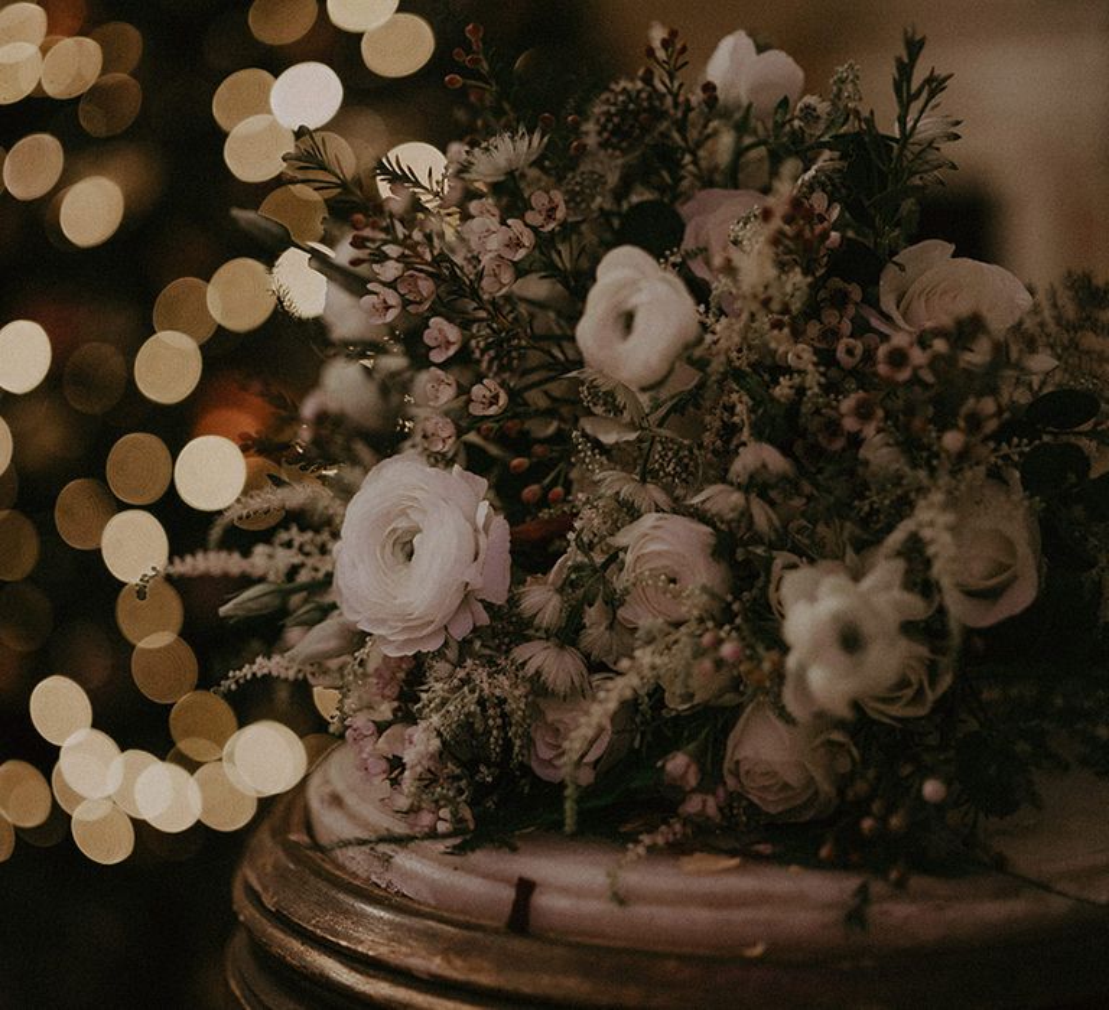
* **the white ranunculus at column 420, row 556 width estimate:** 6.5 cm
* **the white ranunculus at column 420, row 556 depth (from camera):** 56.4 cm
